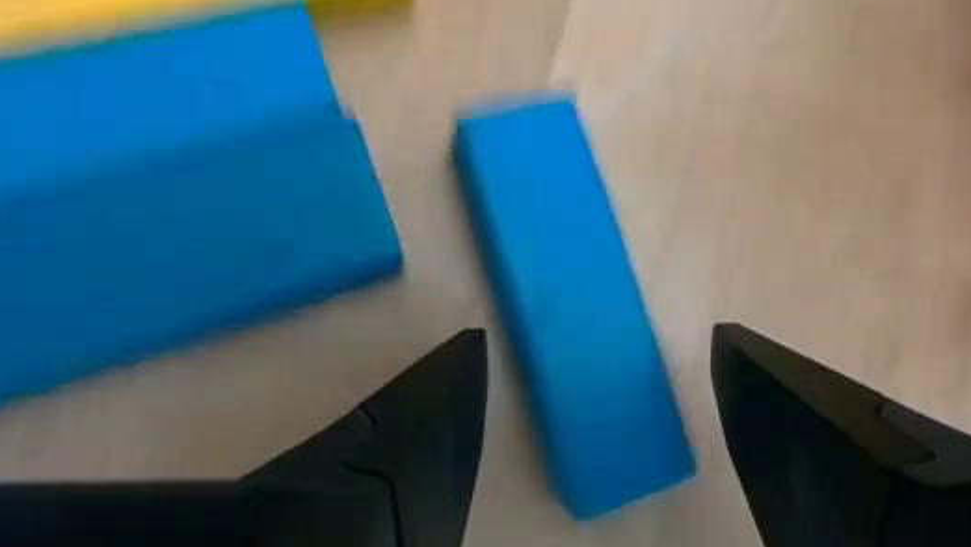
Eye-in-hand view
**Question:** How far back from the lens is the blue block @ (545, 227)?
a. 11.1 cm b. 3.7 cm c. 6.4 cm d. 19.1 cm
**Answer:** a

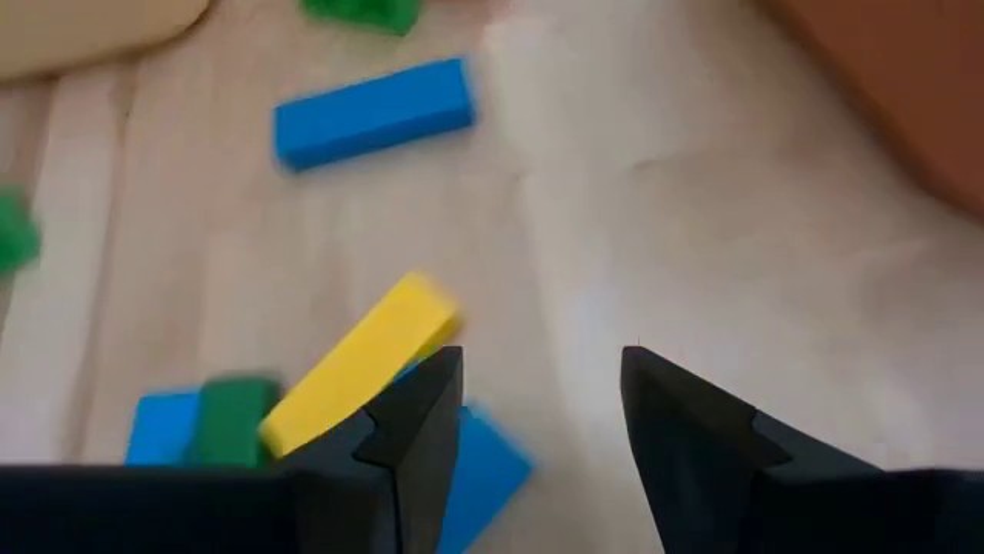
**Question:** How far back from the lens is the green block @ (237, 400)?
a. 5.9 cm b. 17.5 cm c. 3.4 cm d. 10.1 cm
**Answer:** b

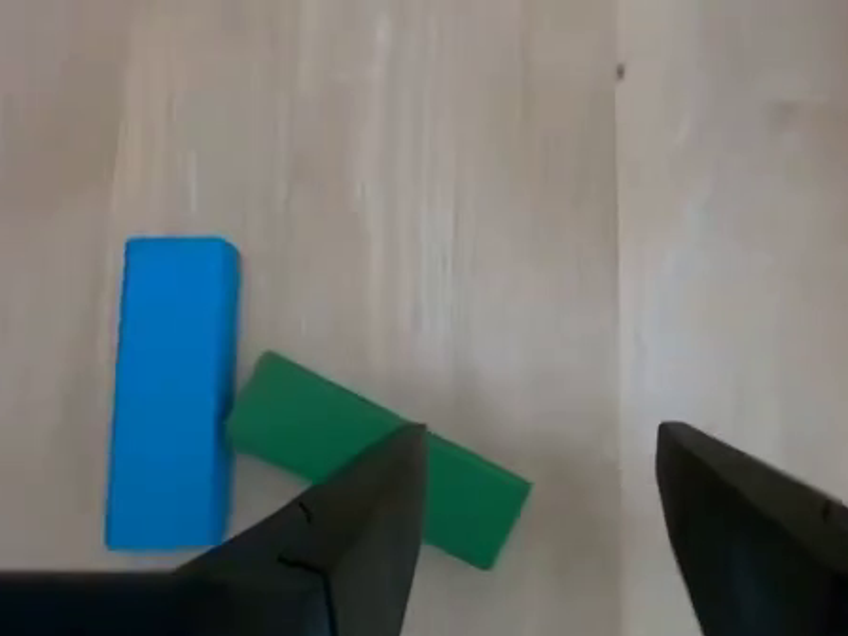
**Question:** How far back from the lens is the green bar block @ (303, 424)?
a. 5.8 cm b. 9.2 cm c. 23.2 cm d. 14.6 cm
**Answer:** d

